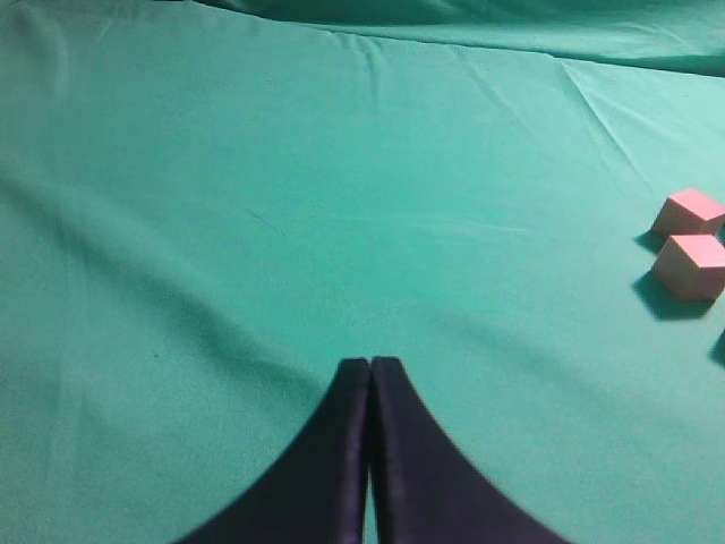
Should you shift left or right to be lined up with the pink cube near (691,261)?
right
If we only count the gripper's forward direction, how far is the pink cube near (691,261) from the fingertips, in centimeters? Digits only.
21.1
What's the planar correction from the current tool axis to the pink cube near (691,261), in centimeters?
19.2 to the right, 5.2 down
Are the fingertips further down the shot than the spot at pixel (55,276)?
yes
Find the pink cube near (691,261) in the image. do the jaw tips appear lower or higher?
lower
